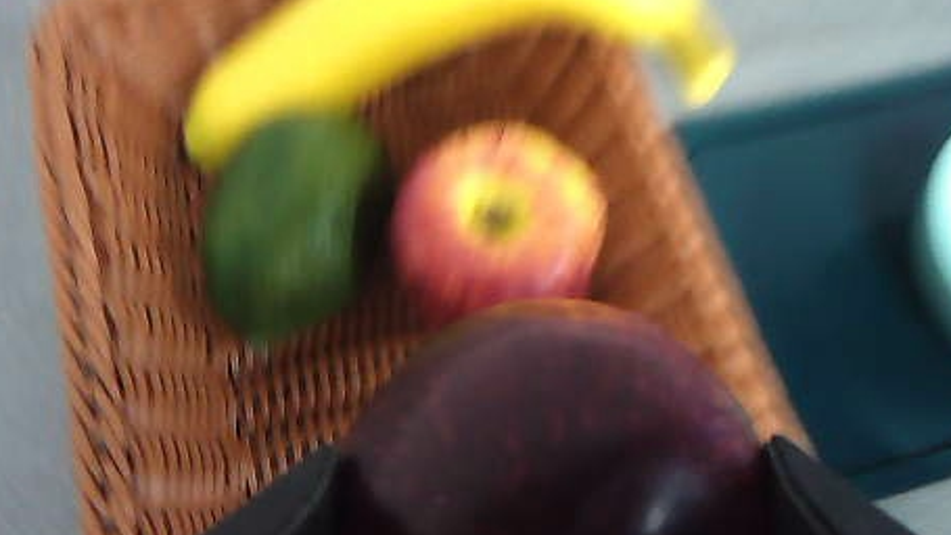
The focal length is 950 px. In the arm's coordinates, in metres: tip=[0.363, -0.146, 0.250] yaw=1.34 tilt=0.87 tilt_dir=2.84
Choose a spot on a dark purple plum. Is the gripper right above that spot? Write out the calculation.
Dark purple plum: pixel (552, 523)
Where the gripper would land: (564, 469)
Error right in the image ≈ -0.003 m
Error up in the image ≈ -0.012 m
Image right, in the arm's axes = (cos(yaw), sin(yaw)) = (cos(1.34), sin(1.34)) = (0.229, 0.973)
Image up, in the arm's axes = (-sin(yaw), cos(yaw)) = (-0.973, 0.229)
Move = error right × image right + error up × image up = -0.003 × (0.229, 0.973) + (-0.012) × (-0.973, 0.229) = (0.011, -0.006) m
Target = tip + move = (0.363, -0.146) + (0.011, -0.006) = (0.374, -0.152) m
Distance to move = √(0.011² + (-0.006)²) = 0.013 m
Lined up (within 0.02 m)? 0.013 < 0.02, so yes
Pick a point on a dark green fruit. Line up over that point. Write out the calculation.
Dark green fruit: pixel (291, 218)
Where the gripper would land: (564, 469)
Error right in the image ≈ -0.074 m
Error up in the image ≈ 0.119 m
Image right, in the arm's axes = (cos(yaw), sin(yaw)) = (cos(1.34), sin(1.34)) = (0.229, 0.973)
Image up, in the arm's axes = (-sin(yaw), cos(yaw)) = (-0.973, 0.229)
Move = error right × image right + error up × image up = -0.074 × (0.229, 0.973) + 0.119 × (-0.973, 0.229) = (-0.133, -0.045) m
Target = tip + move = (0.363, -0.146) + (-0.133, -0.045) = (0.230, -0.191) m
Distance to move = √((-0.133)² + (-0.045)²) = 0.140 m
Already lined up (within 0.02 m)? 0.140 ≥ 0.02, so no
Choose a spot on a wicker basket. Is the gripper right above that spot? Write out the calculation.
Wicker basket: pixel (113, 306)
Where the gripper would land: (564, 469)
Error right in the image ≈ -0.125 m
Error up in the image ≈ 0.091 m
Image right, in the arm's axes = (cos(yaw), sin(yaw)) = (cos(1.34), sin(1.34)) = (0.229, 0.973)
Image up, in the arm's axes = (-sin(yaw), cos(yaw)) = (-0.973, 0.229)
Move = error right × image right + error up × image up = -0.125 × (0.229, 0.973) + 0.091 × (-0.973, 0.229) = (-0.117, -0.101) m
Target = tip + move = (0.363, -0.146) + (-0.117, -0.101) = (0.246, -0.247) m
Distance to move = √((-0.117)² + (-0.101)²) = 0.155 m
Lined up (within 0.02 m)? 0.155 ≥ 0.02, so no
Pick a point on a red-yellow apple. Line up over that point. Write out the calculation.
Red-yellow apple: pixel (496, 214)
Where the gripper would land: (564, 469)
Error right in the image ≈ -0.010 m
Error up in the image ≈ 0.117 m
Image right, in the arm's axes = (cos(yaw), sin(yaw)) = (cos(1.34), sin(1.34)) = (0.229, 0.973)
Image up, in the arm's axes = (-sin(yaw), cos(yaw)) = (-0.973, 0.229)
Move = error right × image right + error up × image up = -0.010 × (0.229, 0.973) + 0.117 × (-0.973, 0.229) = (-0.116, 0.017) m
Target = tip + move = (0.363, -0.146) + (-0.116, 0.017) = (0.247, -0.129) m
Distance to move = √((-0.116)² + 0.017²) = 0.117 m
Already lined up (within 0.02 m)? 0.117 ≥ 0.02, so no
